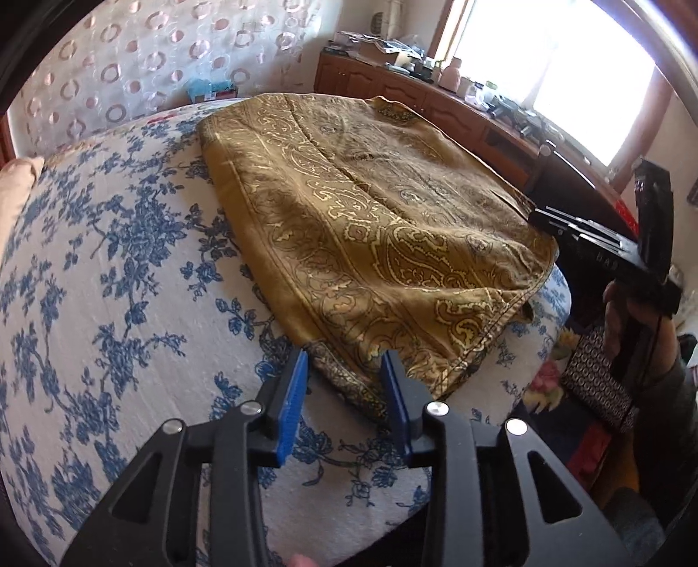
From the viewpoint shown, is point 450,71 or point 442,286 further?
point 450,71

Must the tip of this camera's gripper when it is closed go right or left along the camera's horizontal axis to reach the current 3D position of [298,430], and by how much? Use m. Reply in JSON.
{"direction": "left", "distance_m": 0.022}

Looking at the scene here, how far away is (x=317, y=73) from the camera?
1656 mm

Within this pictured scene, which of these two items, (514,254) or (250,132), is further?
(250,132)

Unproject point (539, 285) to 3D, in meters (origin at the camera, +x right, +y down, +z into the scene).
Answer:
(0.146, -0.003, 0.165)

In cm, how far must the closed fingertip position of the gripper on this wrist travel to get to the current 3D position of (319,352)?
1.4

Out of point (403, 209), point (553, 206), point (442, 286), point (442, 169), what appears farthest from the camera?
point (553, 206)

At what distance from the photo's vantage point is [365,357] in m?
0.127

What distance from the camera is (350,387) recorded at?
12.1 centimetres

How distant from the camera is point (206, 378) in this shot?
0.373 feet

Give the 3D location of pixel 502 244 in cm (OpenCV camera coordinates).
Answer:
(12.0, -3.5, 18.0)

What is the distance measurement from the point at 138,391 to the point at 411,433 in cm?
12.7

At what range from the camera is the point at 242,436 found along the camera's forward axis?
0.063 m

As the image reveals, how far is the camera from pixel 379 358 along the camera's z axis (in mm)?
128

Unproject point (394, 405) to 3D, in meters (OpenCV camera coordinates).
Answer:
(0.016, 0.040, 0.085)

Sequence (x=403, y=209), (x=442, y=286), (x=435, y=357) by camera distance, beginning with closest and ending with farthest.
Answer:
(x=435, y=357) → (x=442, y=286) → (x=403, y=209)

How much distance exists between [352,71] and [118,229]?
76.31 inches

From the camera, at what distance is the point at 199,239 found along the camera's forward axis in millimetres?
160

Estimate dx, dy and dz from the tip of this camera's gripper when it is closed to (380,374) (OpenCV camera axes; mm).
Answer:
(15, 3, -14)

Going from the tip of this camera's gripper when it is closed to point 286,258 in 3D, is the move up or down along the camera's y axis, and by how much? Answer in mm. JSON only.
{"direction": "up", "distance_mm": 53}

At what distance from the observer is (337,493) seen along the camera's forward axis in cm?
9.5

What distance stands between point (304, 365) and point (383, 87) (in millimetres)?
1767

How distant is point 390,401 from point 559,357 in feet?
2.037

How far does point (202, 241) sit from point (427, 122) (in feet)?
1.037

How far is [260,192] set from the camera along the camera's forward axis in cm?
17.0

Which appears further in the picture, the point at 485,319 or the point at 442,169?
the point at 442,169

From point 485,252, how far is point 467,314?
0.060m
